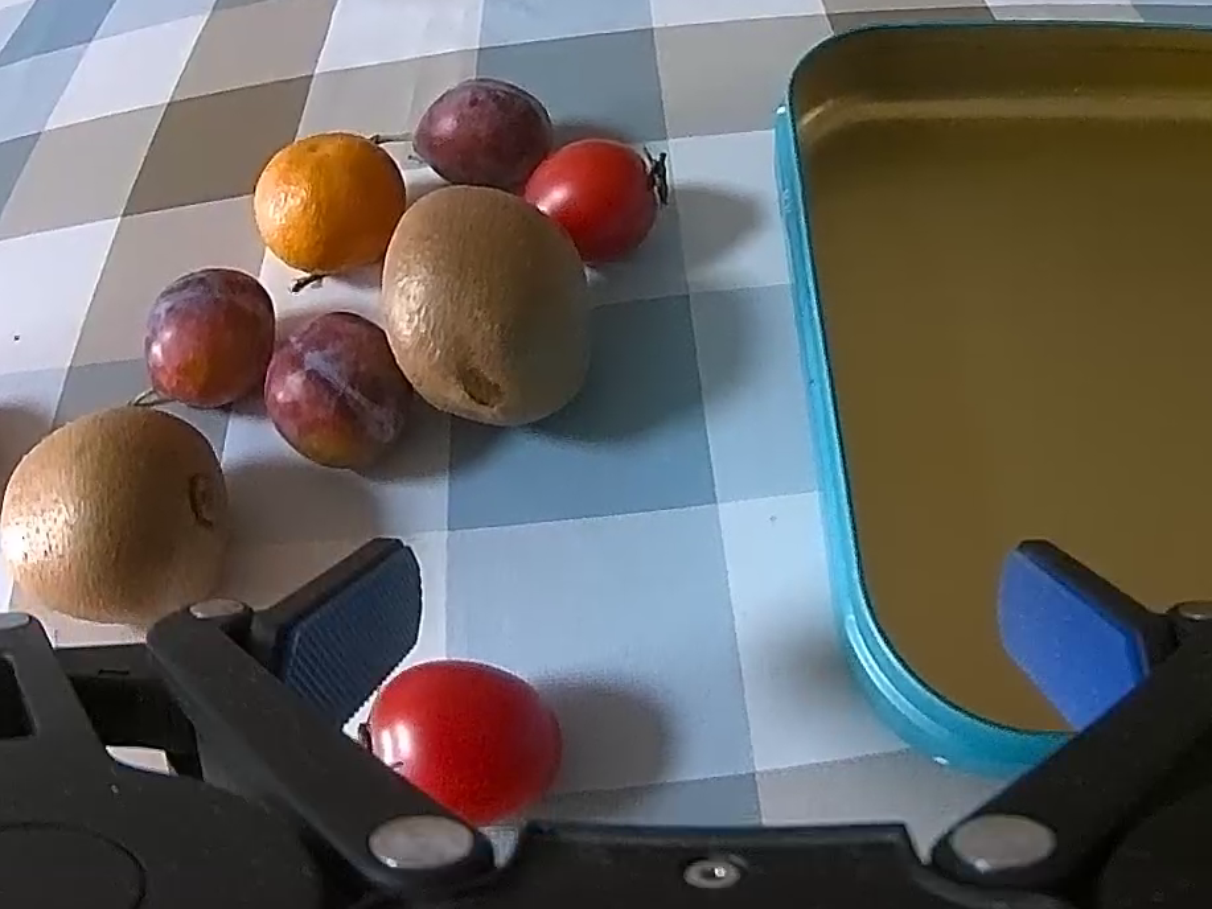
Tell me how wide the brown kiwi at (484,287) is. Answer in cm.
4.7cm.
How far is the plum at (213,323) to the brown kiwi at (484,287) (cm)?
8.0cm.
